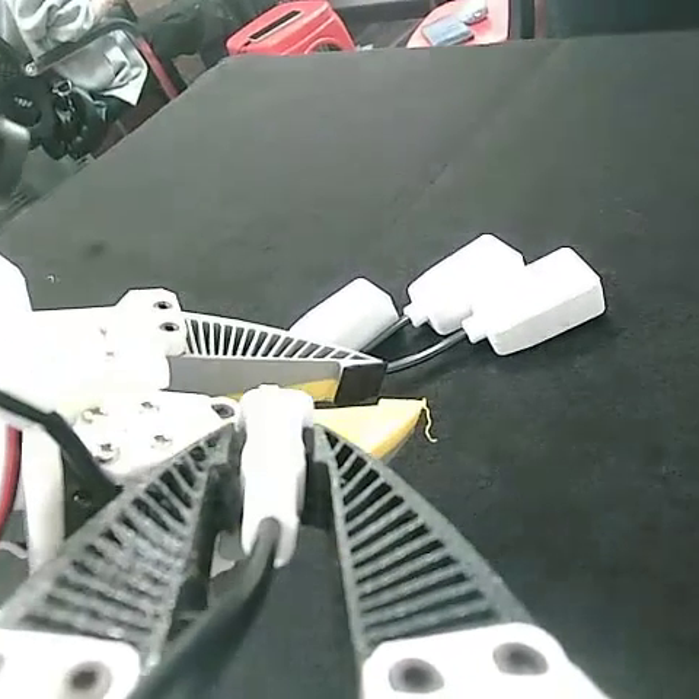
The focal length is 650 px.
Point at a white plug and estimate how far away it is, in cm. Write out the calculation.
Position in the image: (275, 494)
Endpoints: (241, 476), (305, 476)
Size in the image = 305 - 241 = 64 px
Physical size ≈ 1.2 cm
Distance = focal length · physical size / size in the image = 650 · 1.2 / 64 = 12.2 cm
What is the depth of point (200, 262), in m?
0.413
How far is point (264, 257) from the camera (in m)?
0.390
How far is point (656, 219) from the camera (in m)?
0.288
